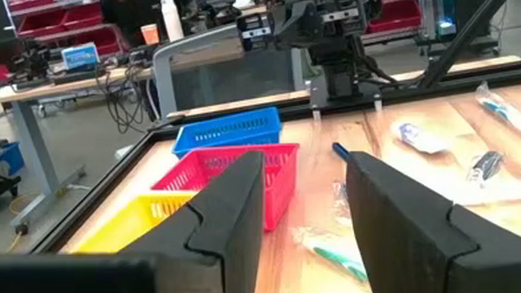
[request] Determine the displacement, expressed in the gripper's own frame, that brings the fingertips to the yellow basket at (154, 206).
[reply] Go 135 mm left, 213 mm down and 301 mm forward.
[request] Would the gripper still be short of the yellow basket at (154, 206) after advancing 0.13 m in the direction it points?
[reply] Yes.
